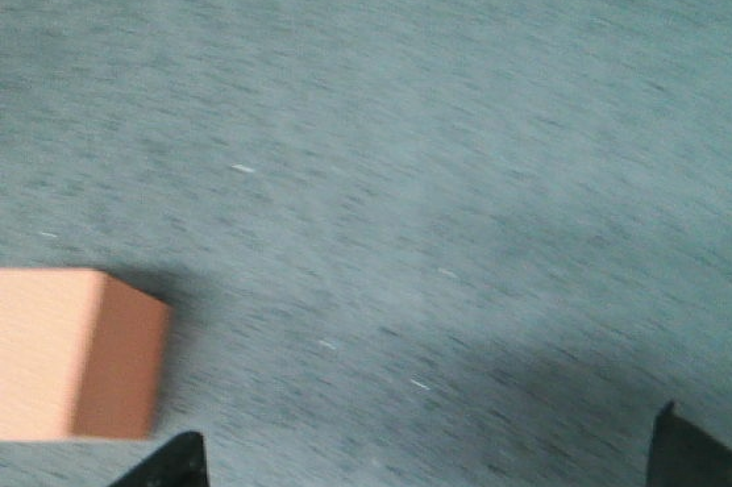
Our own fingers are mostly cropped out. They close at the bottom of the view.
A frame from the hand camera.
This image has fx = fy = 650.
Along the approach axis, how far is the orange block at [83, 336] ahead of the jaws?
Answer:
roughly 4.1 inches
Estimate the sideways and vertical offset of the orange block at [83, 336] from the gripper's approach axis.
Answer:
4.6 inches to the left, 0.8 inches down
